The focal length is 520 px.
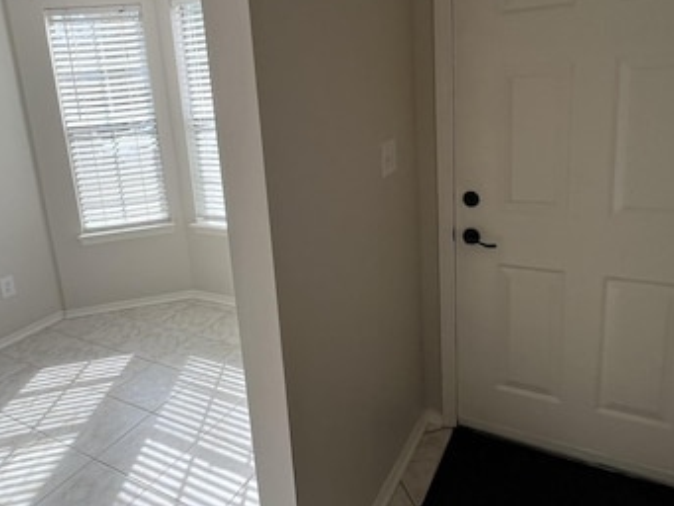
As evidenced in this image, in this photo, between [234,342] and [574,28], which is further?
[234,342]

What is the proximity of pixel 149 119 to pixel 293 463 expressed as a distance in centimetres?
283

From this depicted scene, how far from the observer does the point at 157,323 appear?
3532mm

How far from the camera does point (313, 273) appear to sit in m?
1.39

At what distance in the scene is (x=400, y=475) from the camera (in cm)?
215

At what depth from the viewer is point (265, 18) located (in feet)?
3.53

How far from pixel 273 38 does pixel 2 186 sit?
9.33 ft

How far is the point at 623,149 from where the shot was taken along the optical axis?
5.69 feet

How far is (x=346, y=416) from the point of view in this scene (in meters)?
1.69

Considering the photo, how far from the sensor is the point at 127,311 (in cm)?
373

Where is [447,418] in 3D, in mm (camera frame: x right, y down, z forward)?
(463, 694, 2390)

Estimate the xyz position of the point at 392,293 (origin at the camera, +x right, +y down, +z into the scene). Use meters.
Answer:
(0.19, 0.13, 1.94)

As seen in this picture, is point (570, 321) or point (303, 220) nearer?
point (303, 220)

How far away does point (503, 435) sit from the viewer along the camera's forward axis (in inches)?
91.3

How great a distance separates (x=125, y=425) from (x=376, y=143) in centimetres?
183

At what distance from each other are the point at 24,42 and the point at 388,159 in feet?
8.97

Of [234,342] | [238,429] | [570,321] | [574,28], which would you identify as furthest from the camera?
[234,342]

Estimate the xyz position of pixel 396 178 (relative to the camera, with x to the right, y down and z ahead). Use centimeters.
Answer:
(20, -28, 187)

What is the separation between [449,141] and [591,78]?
1.64 ft

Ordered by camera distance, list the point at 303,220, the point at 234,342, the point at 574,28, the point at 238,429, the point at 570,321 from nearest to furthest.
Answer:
the point at 303,220, the point at 574,28, the point at 570,321, the point at 238,429, the point at 234,342

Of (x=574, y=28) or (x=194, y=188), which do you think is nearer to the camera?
(x=574, y=28)

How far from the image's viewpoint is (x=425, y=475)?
216 cm

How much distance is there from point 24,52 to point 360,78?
2.71m
